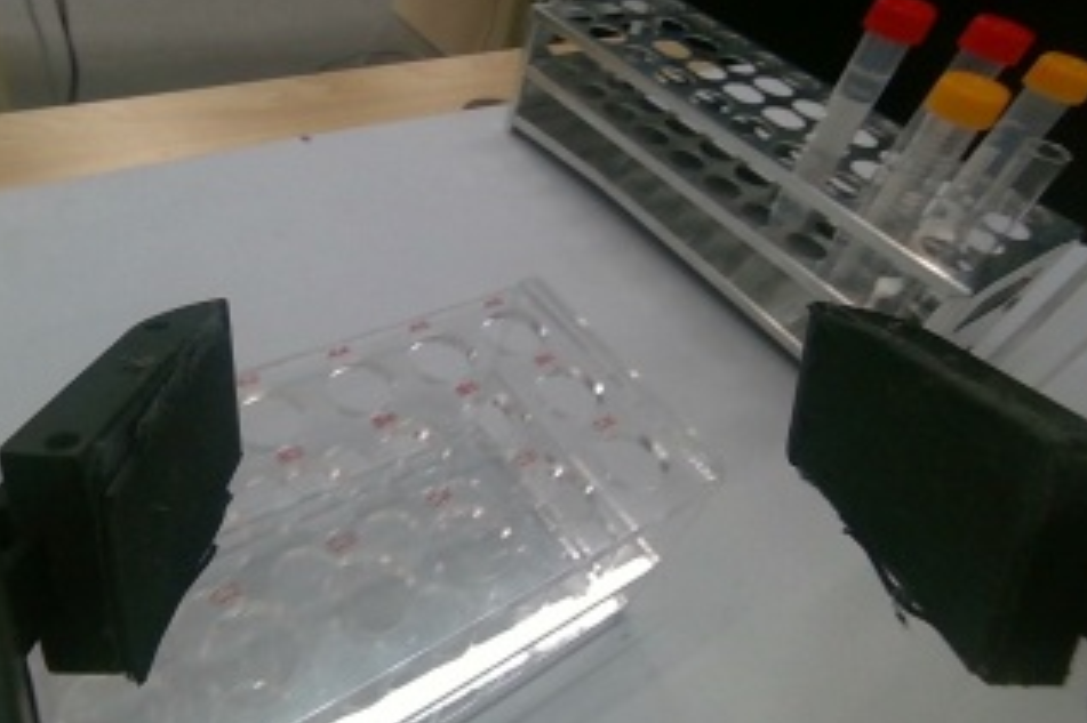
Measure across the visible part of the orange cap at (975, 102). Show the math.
Real size ≈ 2.1 cm
Edges: (938, 84), (999, 114)
Size in pixels = √((999 − 938)² + (114 − 84)²) = 68 px
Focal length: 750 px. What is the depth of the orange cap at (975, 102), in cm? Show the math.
Distance from the camera = focal length × real size ÷ size in pixels = 750 × 2.1 ÷ 68 = 23.2 cm
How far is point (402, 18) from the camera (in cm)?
235.8
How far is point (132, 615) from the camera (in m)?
0.068
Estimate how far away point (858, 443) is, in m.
0.087
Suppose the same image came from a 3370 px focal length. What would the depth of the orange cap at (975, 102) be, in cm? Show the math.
Distance from the camera = focal length × real size ÷ size in pixels = 3370 × 2.1 ÷ 68 = 104.1 cm
